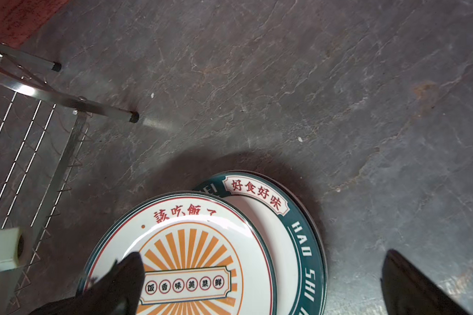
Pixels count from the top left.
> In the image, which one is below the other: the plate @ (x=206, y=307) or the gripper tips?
The plate @ (x=206, y=307)
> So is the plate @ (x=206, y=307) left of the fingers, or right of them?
Left
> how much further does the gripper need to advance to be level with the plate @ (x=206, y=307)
2.6 in
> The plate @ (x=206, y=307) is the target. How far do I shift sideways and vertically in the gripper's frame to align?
1.8 in to the left; 5.7 in down
